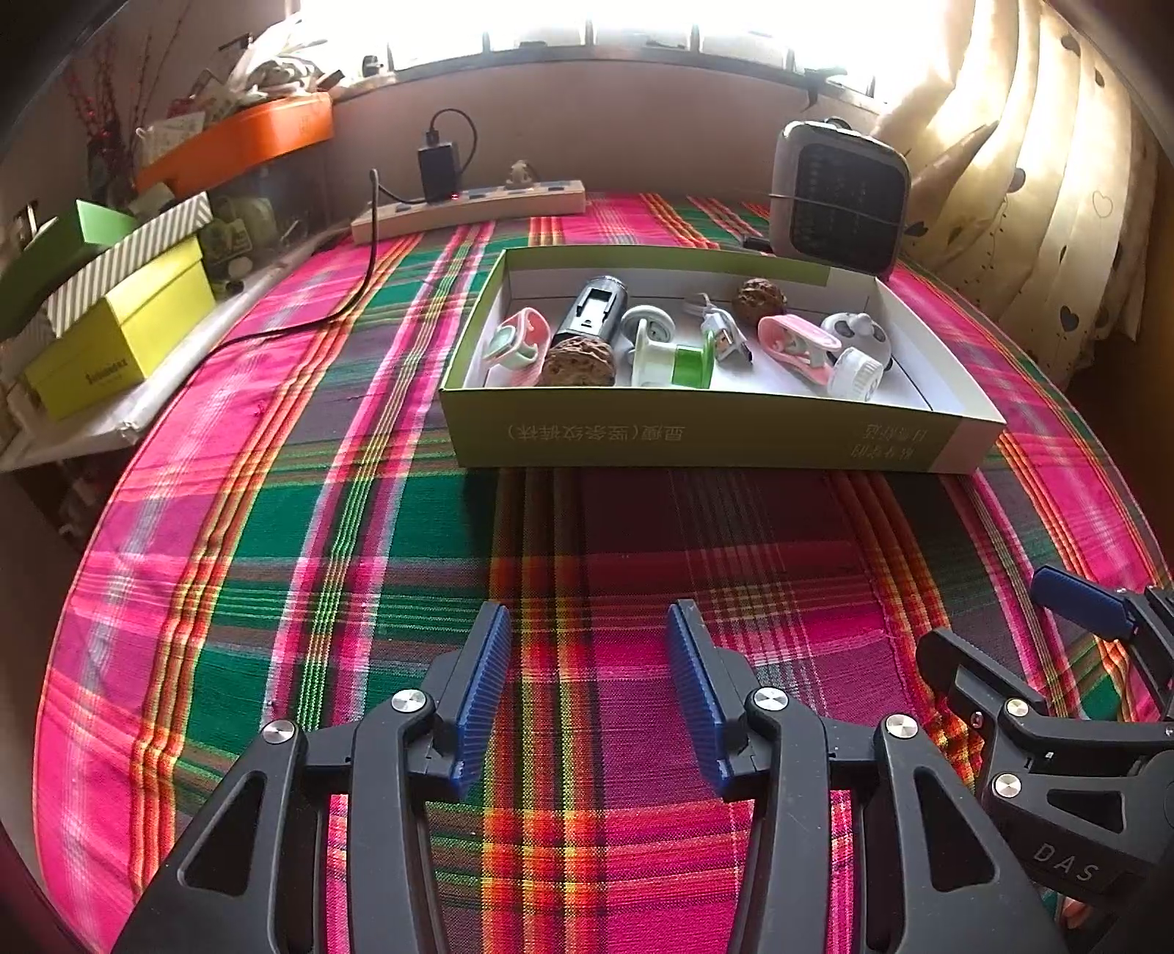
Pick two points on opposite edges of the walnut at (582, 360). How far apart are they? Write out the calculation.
Actual span ~ 2.7 cm
Opposite edges: (545, 360), (614, 361)
Span in the image = sqrt((614 - 545)**2 + (361 - 360)**2) = 69 px
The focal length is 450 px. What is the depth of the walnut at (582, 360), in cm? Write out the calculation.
Depth = focal length * actual span / span in the image = 450 * 2.7 / 69 = 17.6 cm
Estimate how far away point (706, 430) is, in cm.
14.8
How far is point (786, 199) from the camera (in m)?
0.271
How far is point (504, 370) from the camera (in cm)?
18.6
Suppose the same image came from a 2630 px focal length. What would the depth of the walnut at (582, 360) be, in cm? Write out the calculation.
Depth = focal length * actual span / span in the image = 2630 * 2.7 / 69 = 102.9 cm
